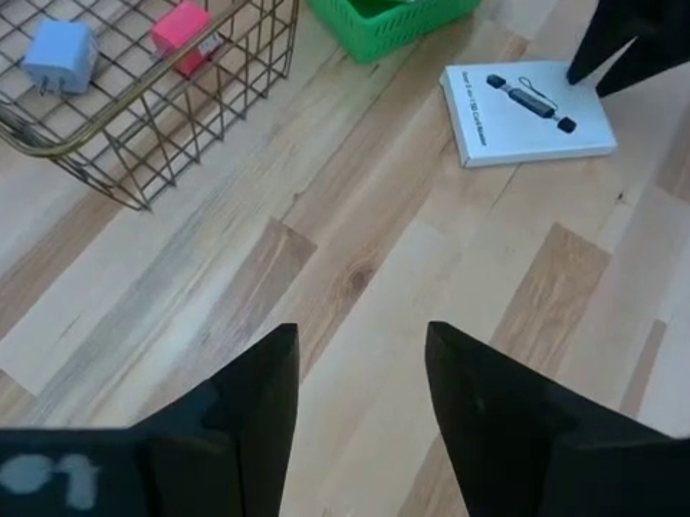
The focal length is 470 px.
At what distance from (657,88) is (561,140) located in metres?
0.123

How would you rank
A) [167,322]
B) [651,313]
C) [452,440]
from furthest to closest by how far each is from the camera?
1. [651,313]
2. [167,322]
3. [452,440]

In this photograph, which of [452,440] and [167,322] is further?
[167,322]

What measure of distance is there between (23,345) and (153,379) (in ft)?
0.287

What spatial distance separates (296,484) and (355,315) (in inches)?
4.33

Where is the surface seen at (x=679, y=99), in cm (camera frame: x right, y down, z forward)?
(27.8, -13.2, 39.7)

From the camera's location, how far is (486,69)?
1.221 feet

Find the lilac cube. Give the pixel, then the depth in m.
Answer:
(56, 55), 0.328 m

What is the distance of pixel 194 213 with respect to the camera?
32.8cm

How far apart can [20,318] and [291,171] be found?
8.15 inches

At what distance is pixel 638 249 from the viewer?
0.345 metres

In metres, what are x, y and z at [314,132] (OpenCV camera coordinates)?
(-0.024, -0.097, 0.358)

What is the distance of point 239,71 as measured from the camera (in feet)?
1.217

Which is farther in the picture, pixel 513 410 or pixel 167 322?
pixel 167 322

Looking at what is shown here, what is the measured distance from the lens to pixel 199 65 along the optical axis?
366 millimetres

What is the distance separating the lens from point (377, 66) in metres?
0.385

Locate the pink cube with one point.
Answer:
(181, 29)

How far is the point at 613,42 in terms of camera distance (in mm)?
325

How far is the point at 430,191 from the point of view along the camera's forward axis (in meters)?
0.348
